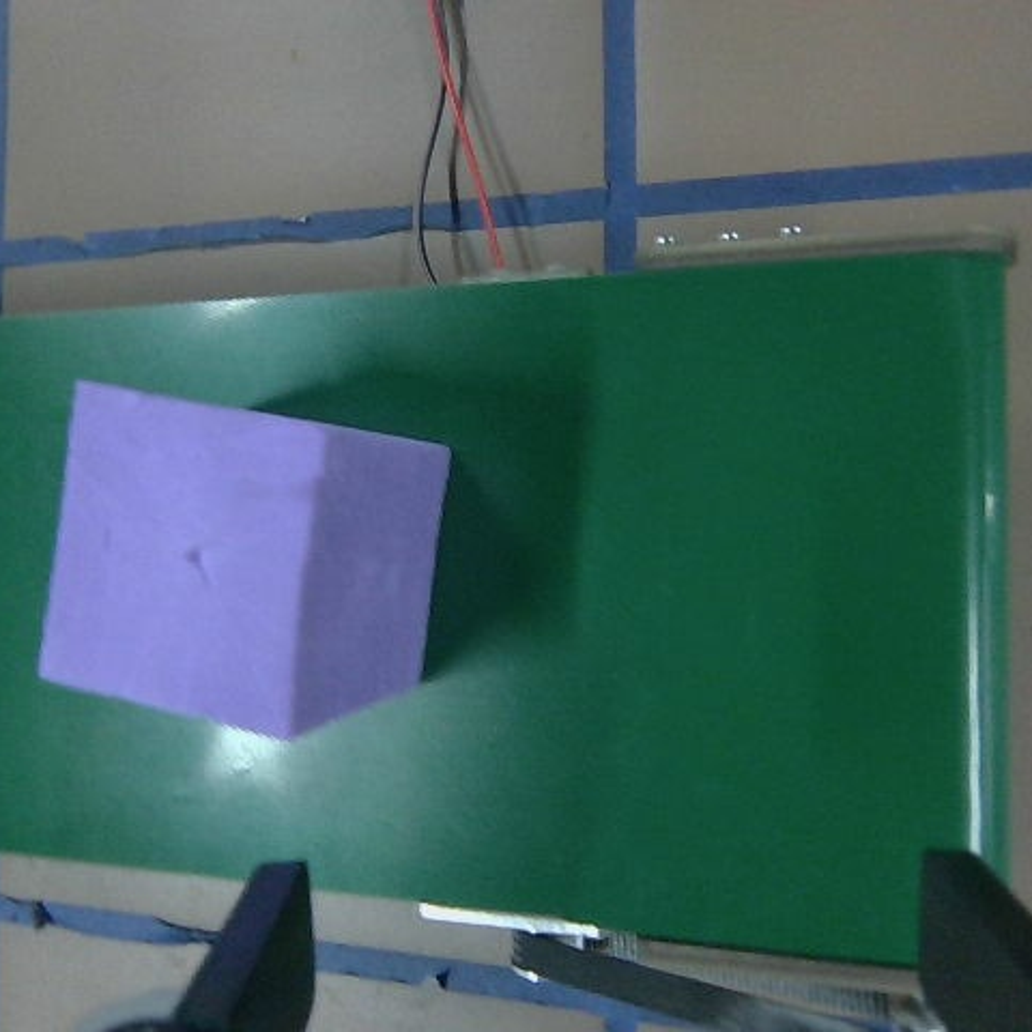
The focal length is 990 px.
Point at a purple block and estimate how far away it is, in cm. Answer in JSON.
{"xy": [246, 557], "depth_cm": 19.5}
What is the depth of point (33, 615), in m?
0.28
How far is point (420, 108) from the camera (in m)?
0.32
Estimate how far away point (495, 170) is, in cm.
31.5
